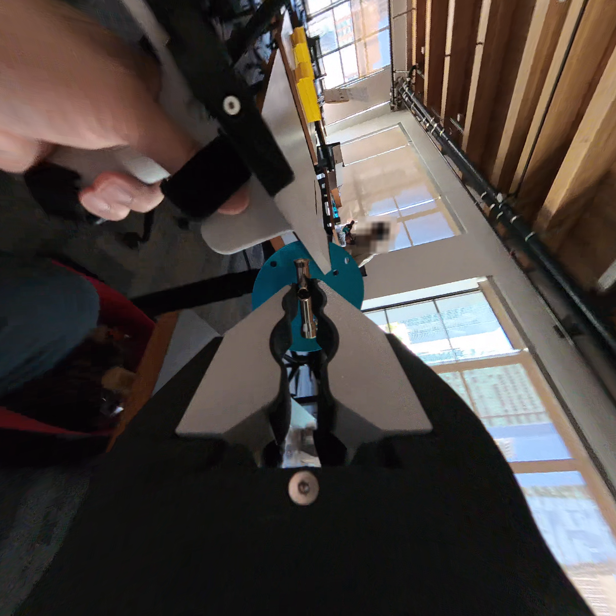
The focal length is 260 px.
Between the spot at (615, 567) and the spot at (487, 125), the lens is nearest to the spot at (615, 567).
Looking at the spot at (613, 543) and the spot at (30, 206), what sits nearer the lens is the spot at (30, 206).
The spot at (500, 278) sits 12.6 feet from the camera.
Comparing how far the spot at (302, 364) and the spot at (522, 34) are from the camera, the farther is the spot at (522, 34).
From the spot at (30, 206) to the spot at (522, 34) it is 17.6 feet.
